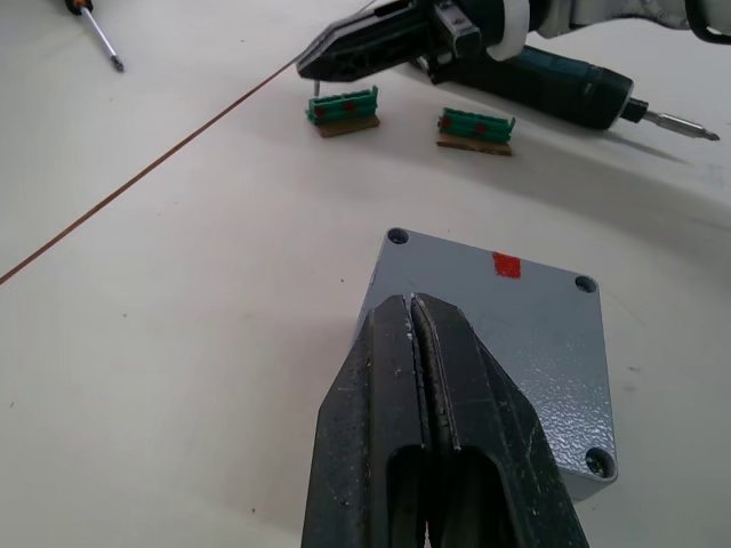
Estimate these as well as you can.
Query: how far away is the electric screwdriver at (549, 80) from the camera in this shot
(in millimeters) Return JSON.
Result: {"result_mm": 316}
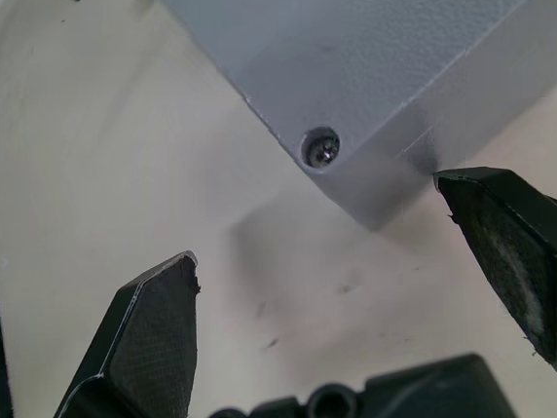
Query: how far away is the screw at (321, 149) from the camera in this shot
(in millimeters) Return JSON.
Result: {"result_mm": 72}
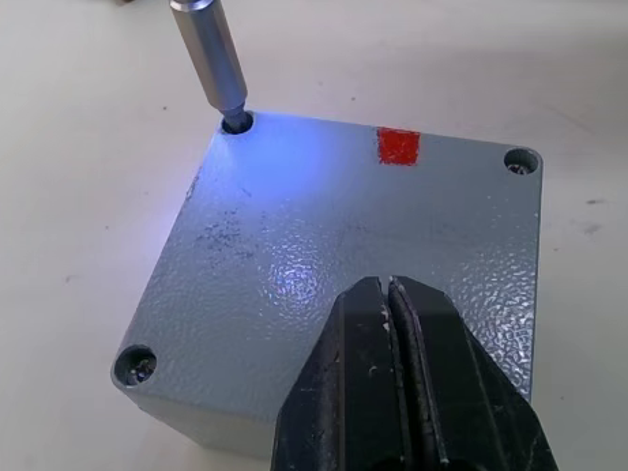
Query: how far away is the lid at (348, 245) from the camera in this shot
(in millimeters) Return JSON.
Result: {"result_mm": 112}
